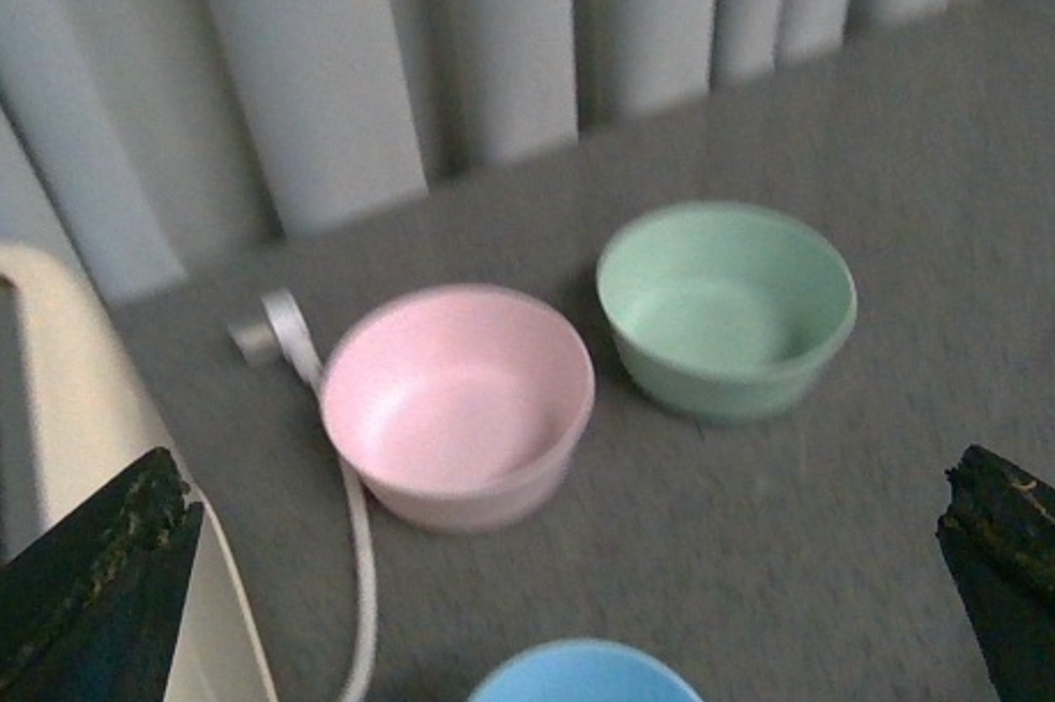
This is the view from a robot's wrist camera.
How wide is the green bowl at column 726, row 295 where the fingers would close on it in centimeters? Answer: 11.5 centimeters.
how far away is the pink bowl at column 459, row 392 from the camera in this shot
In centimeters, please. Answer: 45.0 centimeters.
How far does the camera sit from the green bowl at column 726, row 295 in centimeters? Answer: 48.6 centimeters.
